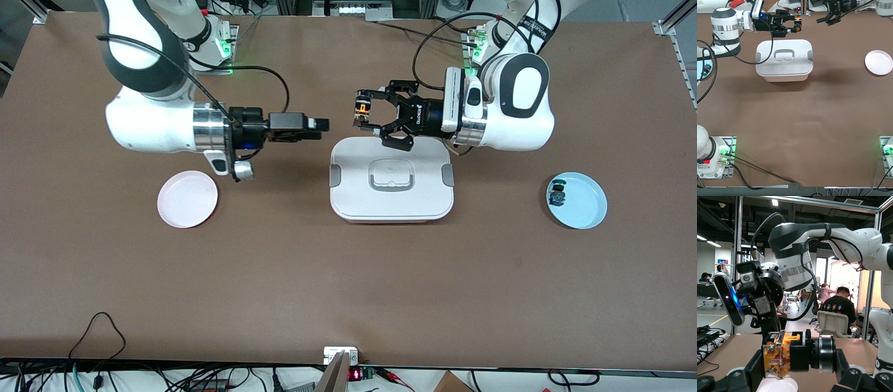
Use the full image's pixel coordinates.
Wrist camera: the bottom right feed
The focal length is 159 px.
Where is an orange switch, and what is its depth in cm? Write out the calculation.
Position in the image: (785, 354)
Edge pixels: (772, 373), (785, 331)
Size in the image = √((785 − 772)² + (373 − 331)²) = 44 px
Actual size ≈ 4.0 cm
Depth = focal length × actual size / size in the image = 159 × 4.0 / 44 = 14.5 cm
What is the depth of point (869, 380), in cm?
10.9
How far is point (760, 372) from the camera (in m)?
0.140
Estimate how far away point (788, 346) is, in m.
0.145
